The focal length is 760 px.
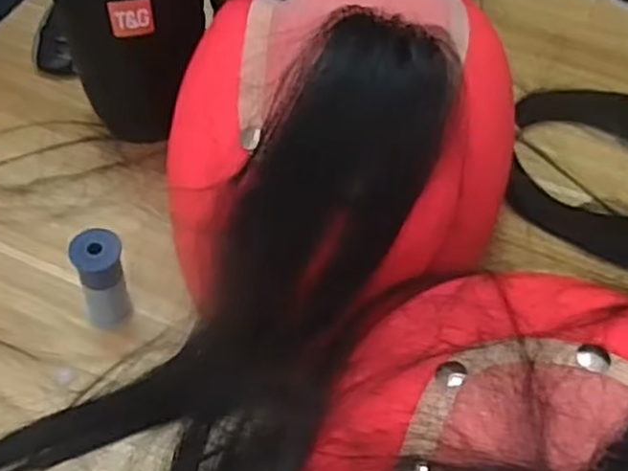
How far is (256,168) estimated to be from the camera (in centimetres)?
28.6

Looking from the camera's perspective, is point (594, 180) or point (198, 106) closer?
point (198, 106)

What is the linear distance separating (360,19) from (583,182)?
0.20m

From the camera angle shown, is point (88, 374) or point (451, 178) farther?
point (88, 374)

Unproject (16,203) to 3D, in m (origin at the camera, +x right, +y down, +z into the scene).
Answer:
(-0.156, -0.017, 0.390)

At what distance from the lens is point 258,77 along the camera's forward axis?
0.30 m

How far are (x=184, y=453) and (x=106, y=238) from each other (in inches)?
3.86

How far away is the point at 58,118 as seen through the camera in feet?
1.40

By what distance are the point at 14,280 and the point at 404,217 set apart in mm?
195

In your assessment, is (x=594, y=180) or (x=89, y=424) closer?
(x=89, y=424)

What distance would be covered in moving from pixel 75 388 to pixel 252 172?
0.434ft

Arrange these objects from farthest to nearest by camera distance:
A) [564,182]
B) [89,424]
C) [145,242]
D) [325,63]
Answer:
[564,182]
[145,242]
[89,424]
[325,63]

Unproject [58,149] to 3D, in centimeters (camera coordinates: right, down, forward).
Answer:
(-14.1, -4.7, 41.2)

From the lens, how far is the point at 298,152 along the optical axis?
11.32 inches

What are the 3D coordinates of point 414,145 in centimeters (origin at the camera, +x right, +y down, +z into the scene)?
(3.9, -3.5, 29.8)

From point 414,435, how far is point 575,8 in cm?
40.6

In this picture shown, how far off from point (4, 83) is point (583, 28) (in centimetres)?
37.5

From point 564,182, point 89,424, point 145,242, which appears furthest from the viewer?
point 564,182

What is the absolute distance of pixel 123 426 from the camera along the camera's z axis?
0.32m

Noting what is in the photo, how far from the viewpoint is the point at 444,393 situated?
223 mm

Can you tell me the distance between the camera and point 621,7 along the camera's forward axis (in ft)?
1.73

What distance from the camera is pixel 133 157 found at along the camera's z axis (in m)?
0.42

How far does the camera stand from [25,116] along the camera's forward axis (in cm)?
42.5
